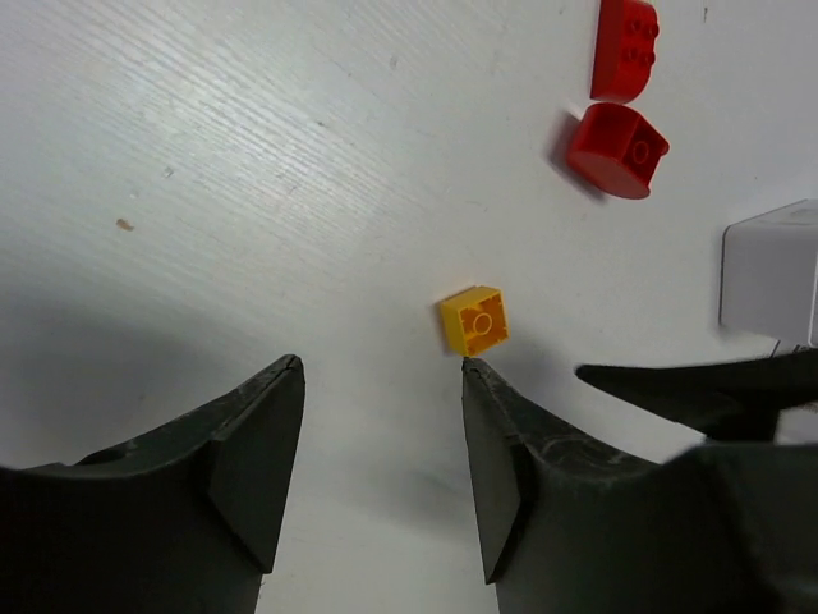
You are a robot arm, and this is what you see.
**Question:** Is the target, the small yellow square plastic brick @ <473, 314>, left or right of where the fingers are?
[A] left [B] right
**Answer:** [B] right

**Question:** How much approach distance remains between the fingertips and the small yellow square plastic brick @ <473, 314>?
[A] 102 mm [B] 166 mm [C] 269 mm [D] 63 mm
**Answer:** [A] 102 mm

